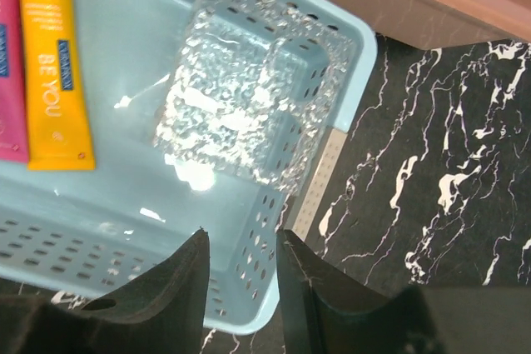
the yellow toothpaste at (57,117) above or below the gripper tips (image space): above
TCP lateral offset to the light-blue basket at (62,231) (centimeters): 13.2 left
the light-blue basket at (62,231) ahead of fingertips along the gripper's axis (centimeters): 6.4
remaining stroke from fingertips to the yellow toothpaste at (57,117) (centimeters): 11.7
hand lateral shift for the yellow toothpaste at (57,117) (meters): 0.128 left
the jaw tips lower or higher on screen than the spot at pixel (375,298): higher
